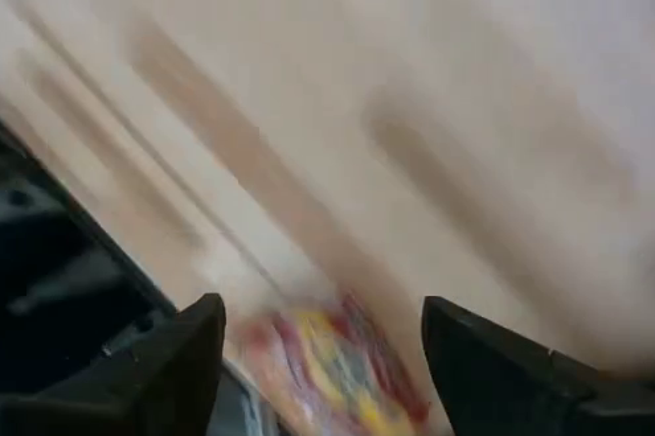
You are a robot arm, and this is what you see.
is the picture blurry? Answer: yes, most of it is blurred.
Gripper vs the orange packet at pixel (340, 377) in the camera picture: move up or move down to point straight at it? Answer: Down.
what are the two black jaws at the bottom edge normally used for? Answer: gripping and picking things up
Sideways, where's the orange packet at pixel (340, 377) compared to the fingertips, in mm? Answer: Right 28mm.
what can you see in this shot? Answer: there's a pale wood-look surface with darker streaks, a shiny red and yellow item, two black gripper jaws and a dark object on the left.
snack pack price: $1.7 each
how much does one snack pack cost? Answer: $1.7
